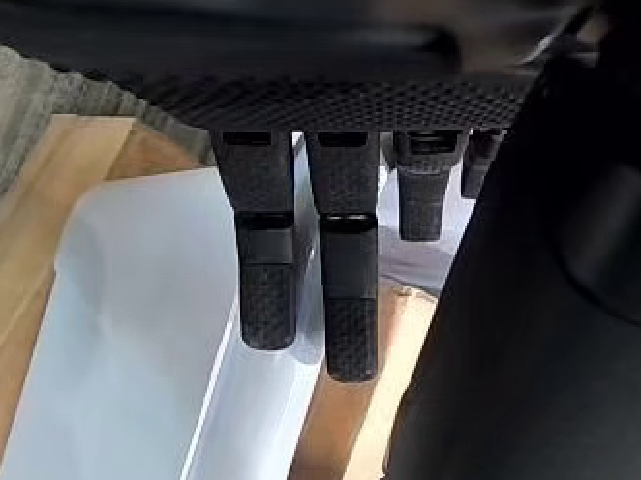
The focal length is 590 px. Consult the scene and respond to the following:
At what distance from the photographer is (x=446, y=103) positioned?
0.083m

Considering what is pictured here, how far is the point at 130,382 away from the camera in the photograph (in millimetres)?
247

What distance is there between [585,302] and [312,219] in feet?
0.363

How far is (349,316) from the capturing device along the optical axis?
161 mm

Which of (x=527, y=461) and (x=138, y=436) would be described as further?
(x=138, y=436)

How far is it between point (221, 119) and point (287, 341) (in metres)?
0.087

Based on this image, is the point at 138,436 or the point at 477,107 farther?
the point at 138,436

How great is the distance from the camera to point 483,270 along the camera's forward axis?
0.067m

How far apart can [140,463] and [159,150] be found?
28.6cm

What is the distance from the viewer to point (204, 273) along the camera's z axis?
235 mm

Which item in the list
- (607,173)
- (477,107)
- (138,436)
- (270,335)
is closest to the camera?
(607,173)

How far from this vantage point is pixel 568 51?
5.8 centimetres

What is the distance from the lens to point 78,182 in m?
0.462

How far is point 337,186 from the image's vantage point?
0.141 metres

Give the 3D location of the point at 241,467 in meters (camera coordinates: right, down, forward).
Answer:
(-0.026, 0.075, 0.198)

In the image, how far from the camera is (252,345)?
6.71 inches

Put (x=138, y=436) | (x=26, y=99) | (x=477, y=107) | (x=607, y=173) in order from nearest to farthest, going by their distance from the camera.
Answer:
(x=607, y=173), (x=477, y=107), (x=138, y=436), (x=26, y=99)

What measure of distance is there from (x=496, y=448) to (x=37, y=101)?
1.889ft

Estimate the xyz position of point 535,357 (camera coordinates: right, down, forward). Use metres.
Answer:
(0.024, 0.013, 0.063)

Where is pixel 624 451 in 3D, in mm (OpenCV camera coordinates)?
(34, 24, 63)

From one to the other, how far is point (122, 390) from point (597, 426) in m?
0.221
